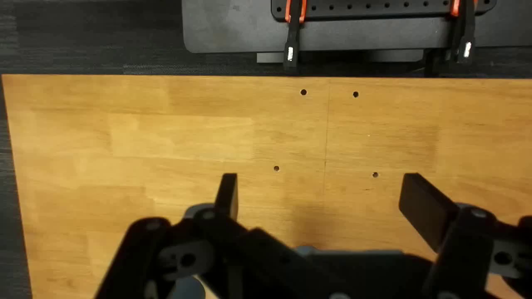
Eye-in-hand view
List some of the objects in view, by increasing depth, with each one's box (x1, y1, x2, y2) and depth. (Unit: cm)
- black clamp: [425, 0, 478, 77], 41.0 cm
- black clamp: [283, 0, 307, 73], 45.3 cm
- dark gray table: [182, 0, 532, 53], 48.9 cm

